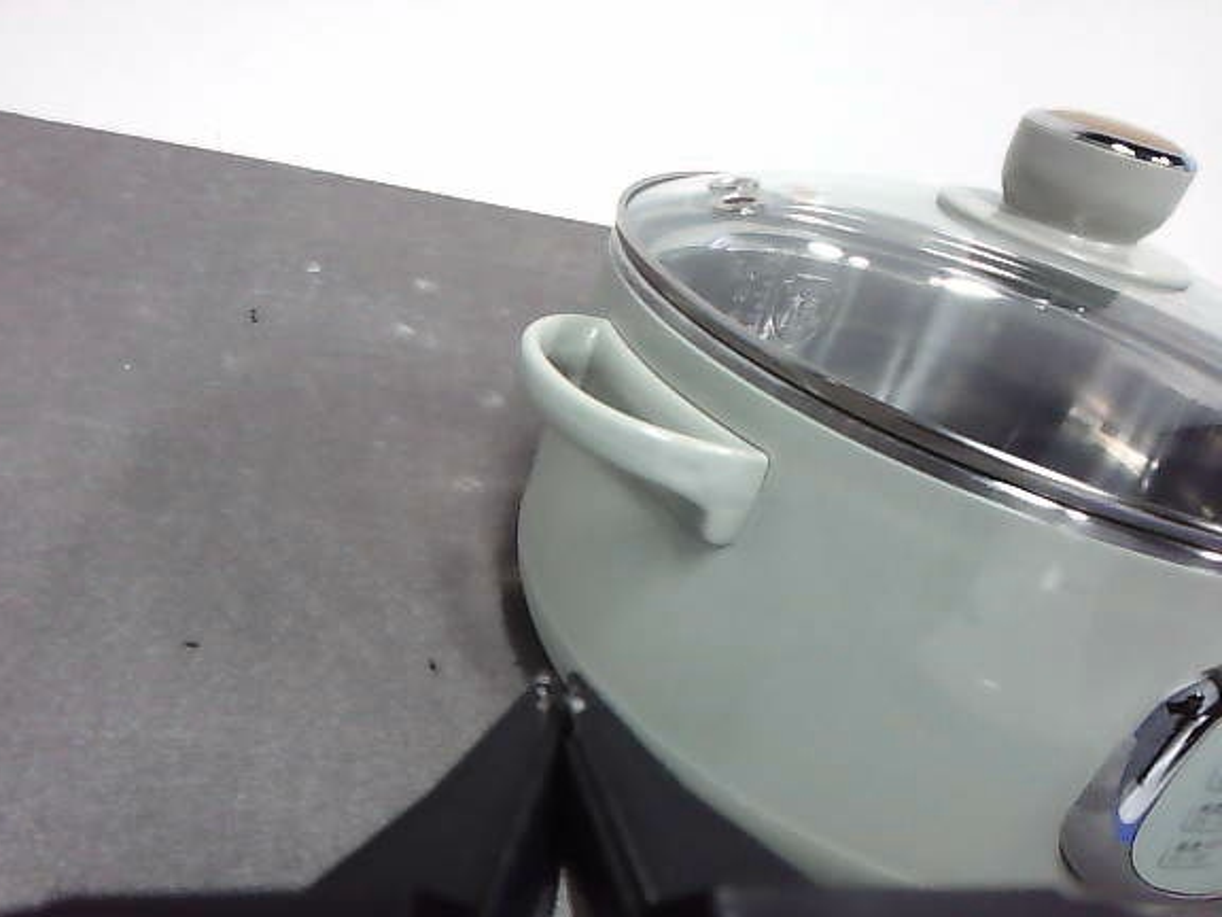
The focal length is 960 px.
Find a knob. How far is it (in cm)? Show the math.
Location: (1087, 175)
Opposite edges: (1009, 146), (1174, 205)
Size in the image = sqrt((1174 - 1009)^2 + (205 - 146)^2) = 175 px
Physical size ≈ 4.5 cm
Distance = focal length * physical size / size in the image = 960 * 4.5 / 175 = 24.7 cm
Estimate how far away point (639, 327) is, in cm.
24.6
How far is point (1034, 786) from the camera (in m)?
0.22
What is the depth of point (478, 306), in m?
0.57
